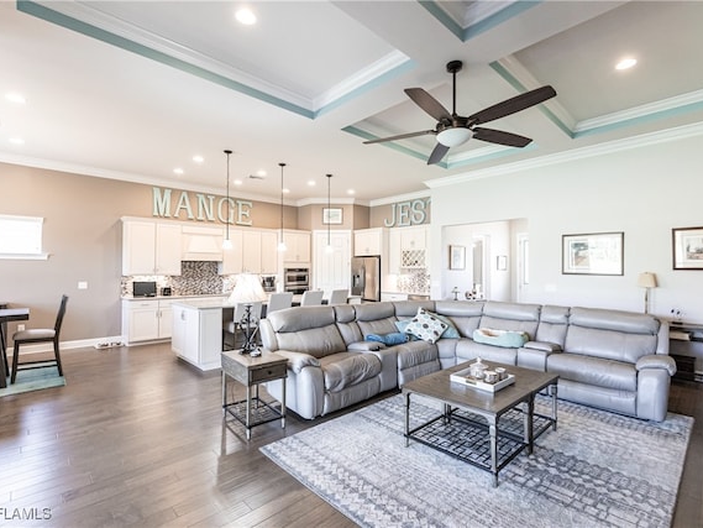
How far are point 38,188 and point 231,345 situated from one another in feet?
13.4

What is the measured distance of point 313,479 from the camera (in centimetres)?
245

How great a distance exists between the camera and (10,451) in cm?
285

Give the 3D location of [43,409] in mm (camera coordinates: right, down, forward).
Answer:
(-3020, 1434, 3659)

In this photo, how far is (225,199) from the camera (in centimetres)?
823

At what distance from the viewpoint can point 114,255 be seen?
6.80 m

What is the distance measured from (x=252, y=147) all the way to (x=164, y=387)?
11.0 feet

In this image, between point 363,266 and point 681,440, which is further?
point 363,266

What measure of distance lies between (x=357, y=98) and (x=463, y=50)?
1.13m

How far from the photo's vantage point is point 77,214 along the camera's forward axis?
21.2 feet

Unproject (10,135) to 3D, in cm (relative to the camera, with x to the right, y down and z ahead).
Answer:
(-455, -172, 499)

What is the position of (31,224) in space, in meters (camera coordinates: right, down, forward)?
(-5.23, -0.65, 6.10)

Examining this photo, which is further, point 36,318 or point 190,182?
point 190,182

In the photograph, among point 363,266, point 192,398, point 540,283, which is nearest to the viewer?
point 192,398

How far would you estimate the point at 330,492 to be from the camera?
7.57 feet

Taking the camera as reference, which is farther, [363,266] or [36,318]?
[363,266]

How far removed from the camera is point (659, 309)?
15.1 ft

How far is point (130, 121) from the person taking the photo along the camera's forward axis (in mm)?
4416

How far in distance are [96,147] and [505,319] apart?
6327 millimetres

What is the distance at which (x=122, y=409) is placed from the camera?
3662mm

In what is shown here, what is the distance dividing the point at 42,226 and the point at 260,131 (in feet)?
14.4

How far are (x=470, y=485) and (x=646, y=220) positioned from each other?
14.4 ft

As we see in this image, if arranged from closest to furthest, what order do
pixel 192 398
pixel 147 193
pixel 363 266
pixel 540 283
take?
pixel 192 398
pixel 540 283
pixel 147 193
pixel 363 266
